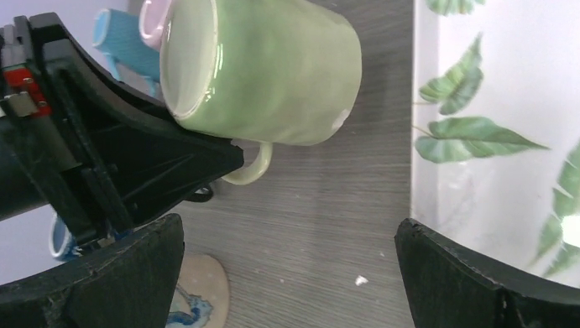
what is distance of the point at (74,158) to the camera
16.2 cm
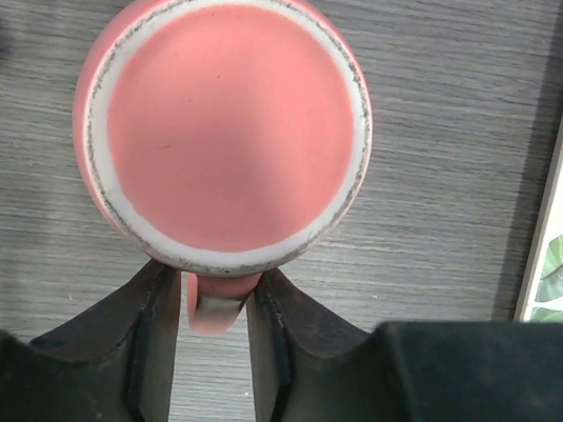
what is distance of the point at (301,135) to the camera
8.9 cm
